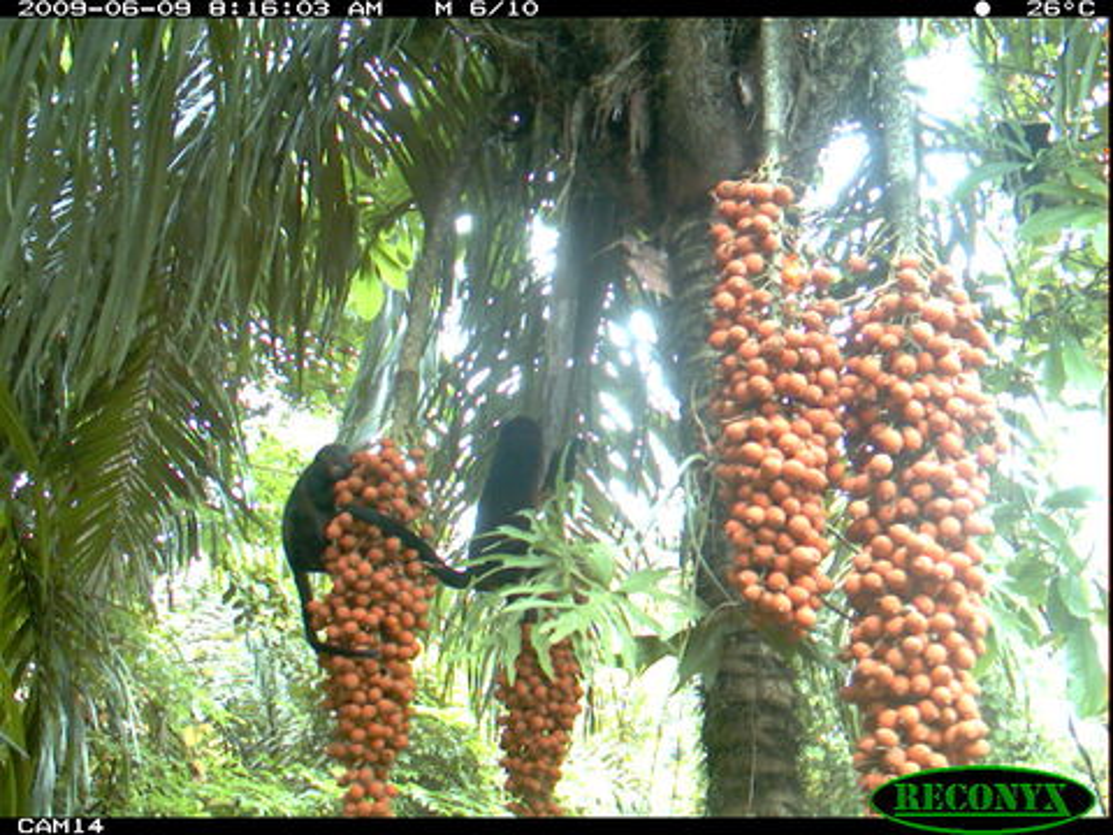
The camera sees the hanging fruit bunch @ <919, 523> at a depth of 13.6 feet.
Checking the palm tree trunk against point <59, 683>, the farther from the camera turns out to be point <59, 683>.
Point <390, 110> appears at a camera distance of 20.9 feet.
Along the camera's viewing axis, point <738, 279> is 15.1 feet out.
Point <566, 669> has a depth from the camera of 16.7 feet.
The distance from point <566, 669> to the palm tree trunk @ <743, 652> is 1.7 feet.
